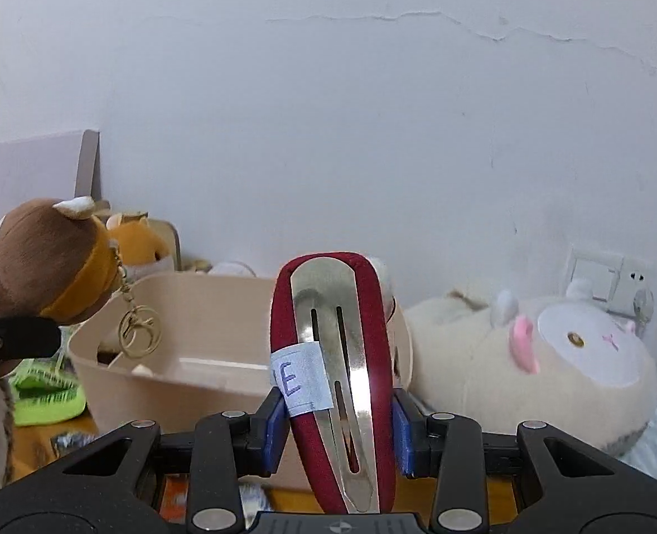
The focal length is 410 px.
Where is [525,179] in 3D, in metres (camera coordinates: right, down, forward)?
(0.264, -0.123, 0.511)

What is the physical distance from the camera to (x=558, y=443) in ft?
0.249

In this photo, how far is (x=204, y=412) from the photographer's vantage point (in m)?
0.282

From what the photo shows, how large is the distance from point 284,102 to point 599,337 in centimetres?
49.4

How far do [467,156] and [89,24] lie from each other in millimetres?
705

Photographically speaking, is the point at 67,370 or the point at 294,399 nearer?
the point at 294,399

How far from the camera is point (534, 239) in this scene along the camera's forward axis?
532mm

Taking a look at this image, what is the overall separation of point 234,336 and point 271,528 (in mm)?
450

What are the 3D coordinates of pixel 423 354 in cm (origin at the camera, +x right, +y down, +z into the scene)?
(9.0, 8.2, 38.2)

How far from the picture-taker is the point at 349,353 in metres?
0.132

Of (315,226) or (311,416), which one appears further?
(315,226)

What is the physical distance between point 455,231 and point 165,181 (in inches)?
18.18

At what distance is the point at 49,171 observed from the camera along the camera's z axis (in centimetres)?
63.7

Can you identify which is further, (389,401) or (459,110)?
(459,110)

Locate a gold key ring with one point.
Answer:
(137,330)

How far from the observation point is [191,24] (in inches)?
21.82

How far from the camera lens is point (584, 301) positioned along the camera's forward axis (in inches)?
15.76

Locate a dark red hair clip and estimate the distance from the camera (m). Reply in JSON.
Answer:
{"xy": [335, 386], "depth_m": 0.126}

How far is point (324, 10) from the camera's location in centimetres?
50.7
